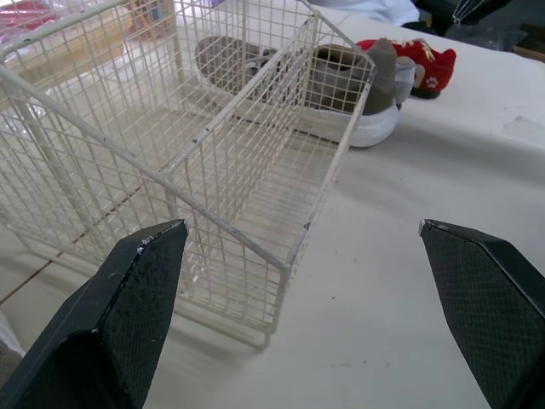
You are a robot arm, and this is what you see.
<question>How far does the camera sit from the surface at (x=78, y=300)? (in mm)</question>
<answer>~61 mm</answer>
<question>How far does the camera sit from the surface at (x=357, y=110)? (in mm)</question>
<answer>~281 mm</answer>
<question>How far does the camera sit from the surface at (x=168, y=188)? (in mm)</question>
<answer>~142 mm</answer>
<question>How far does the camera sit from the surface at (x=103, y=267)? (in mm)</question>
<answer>~69 mm</answer>
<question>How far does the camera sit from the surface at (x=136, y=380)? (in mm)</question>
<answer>~65 mm</answer>
